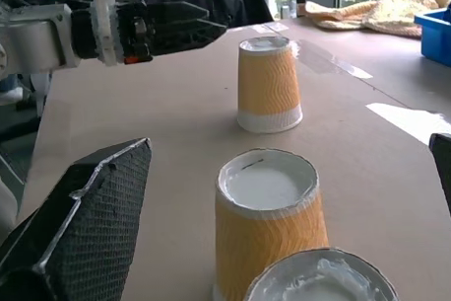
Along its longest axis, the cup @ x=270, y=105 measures 9.8 centimeters.
